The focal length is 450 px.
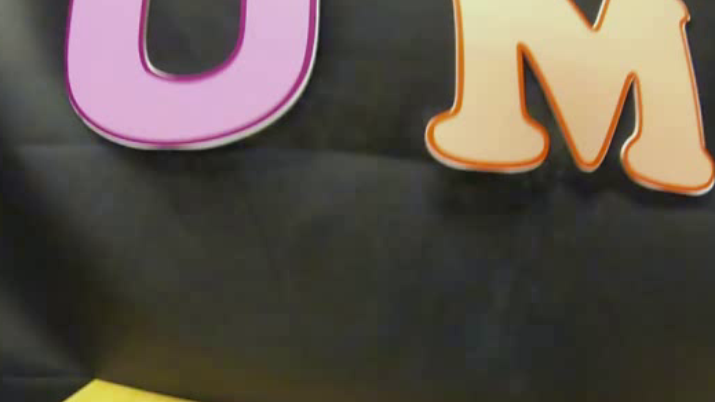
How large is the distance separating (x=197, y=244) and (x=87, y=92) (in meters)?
0.207

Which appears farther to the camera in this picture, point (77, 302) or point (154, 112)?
point (77, 302)

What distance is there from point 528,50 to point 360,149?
188mm

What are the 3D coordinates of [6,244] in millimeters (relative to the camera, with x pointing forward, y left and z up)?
(378, 390, -37)

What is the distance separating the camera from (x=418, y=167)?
0.367m

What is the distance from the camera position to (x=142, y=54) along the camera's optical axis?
1.179 feet

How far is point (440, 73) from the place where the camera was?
14.16 inches

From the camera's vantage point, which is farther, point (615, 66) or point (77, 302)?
point (77, 302)

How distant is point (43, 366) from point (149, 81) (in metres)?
0.404

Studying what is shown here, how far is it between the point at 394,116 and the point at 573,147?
6.40 inches

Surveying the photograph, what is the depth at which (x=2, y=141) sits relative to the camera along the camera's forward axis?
0.365 m

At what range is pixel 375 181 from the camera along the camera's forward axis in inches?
14.57

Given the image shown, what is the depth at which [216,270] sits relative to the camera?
1.267ft

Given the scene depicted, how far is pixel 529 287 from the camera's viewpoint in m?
0.378

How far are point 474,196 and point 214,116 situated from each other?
0.233 metres

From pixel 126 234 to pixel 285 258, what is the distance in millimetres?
161

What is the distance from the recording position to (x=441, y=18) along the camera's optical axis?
1.168ft

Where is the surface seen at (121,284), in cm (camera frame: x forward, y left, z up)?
(39.2, 23.8, -9.0)

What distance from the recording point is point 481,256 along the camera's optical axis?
376 millimetres

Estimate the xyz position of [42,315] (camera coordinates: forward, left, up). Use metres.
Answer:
(0.397, 0.363, -0.138)
